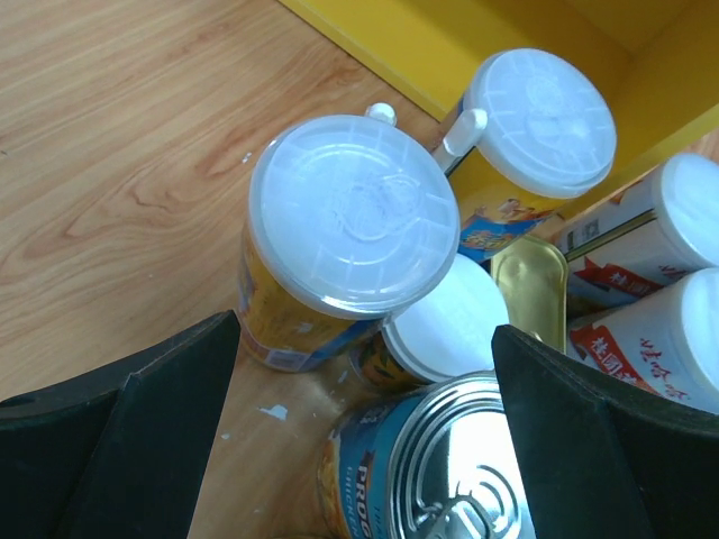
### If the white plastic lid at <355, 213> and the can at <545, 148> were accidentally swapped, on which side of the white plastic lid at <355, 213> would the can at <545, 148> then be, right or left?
left

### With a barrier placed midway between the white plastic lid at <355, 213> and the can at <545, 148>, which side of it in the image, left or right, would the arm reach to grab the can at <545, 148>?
right

